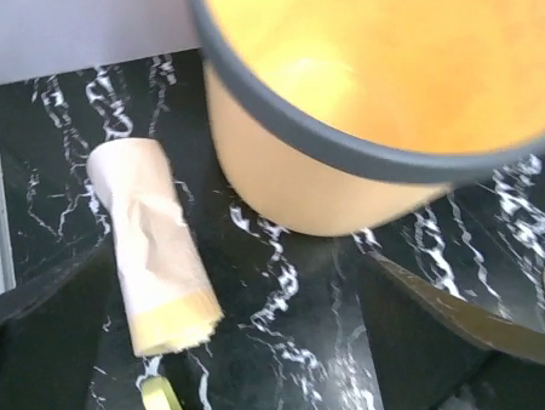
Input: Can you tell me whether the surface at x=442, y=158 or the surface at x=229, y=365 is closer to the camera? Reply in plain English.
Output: Going with the surface at x=442, y=158.
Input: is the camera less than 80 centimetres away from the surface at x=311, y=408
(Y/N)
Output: Y
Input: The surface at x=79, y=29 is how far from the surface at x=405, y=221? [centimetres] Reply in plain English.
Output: It's about 36 centimetres.
